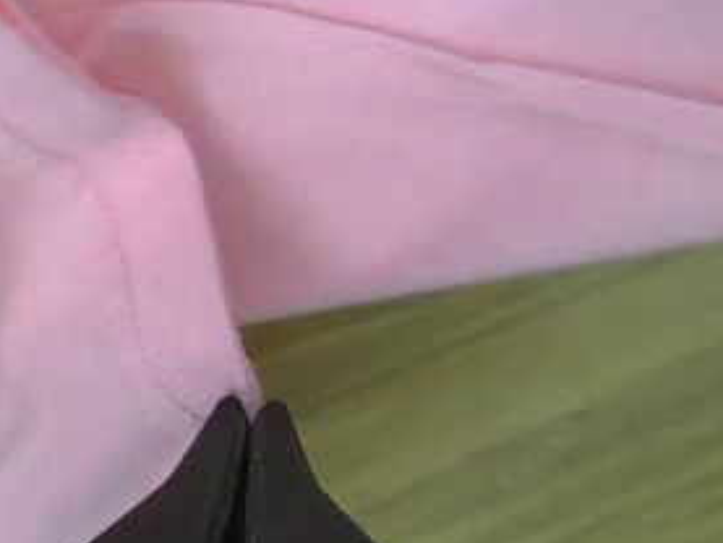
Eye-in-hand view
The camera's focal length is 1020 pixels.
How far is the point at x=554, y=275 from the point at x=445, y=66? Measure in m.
0.04 meters
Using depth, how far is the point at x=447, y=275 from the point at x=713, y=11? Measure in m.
0.06 meters
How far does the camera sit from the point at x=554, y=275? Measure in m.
0.17 meters
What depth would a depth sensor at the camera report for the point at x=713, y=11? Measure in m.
0.15 meters
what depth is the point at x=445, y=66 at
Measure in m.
0.15 meters
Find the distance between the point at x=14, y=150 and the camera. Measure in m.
0.16 meters
